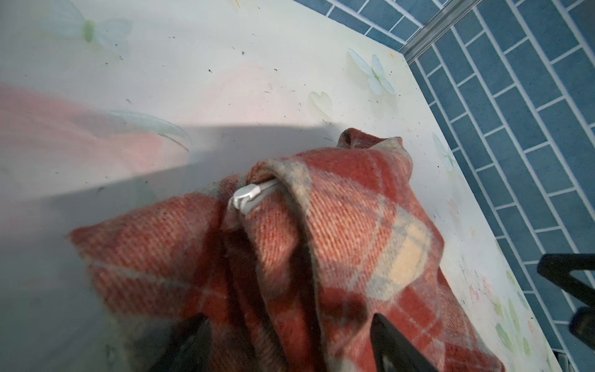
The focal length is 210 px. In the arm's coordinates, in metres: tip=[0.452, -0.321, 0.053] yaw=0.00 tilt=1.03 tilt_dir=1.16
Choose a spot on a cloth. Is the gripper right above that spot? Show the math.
Cloth: at (290, 273)
Going straight down, the gripper lands at: (287, 323)
Gap right in the image ≈ -0.010 m
Gap up in the image ≈ 0.018 m
Image right, in the arm's axes = (cos(yaw), sin(yaw)) = (cos(0.00), sin(0.00)) = (1.000, 0.000)
Image up, in the arm's axes = (-sin(yaw), cos(yaw)) = (0.000, 1.000)
Move = gap right × image right + gap up × image up = -0.010 × (1.000, 0.000) + 0.018 × (0.000, 1.000) = (-0.010, 0.018) m
Target = tip + move = (0.452, -0.321) + (-0.010, 0.018) = (0.442, -0.303) m
Length of the move = √((-0.010)² + 0.018²) = 0.021 m
Lined up (within 0.02 m)? 0.021 ≥ 0.02, so no
